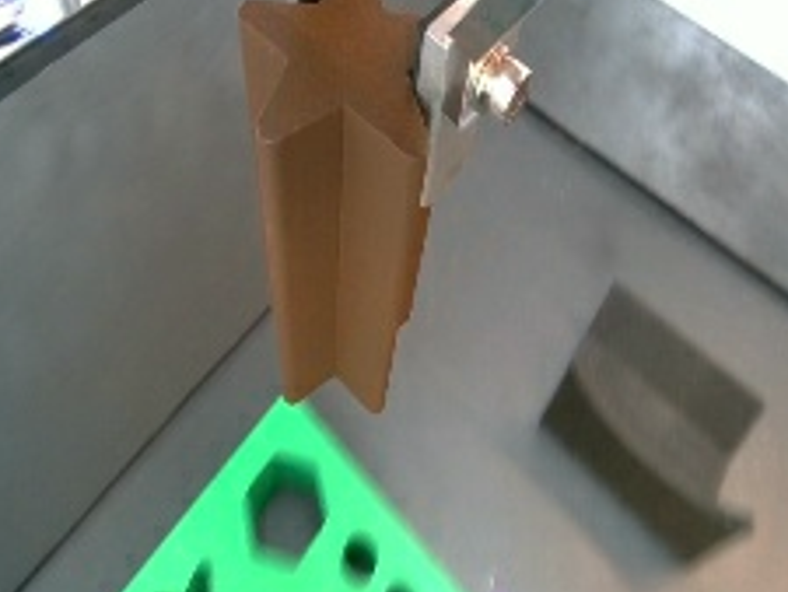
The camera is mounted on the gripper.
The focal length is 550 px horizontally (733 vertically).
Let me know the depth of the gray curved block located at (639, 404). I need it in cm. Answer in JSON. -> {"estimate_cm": 42.6}
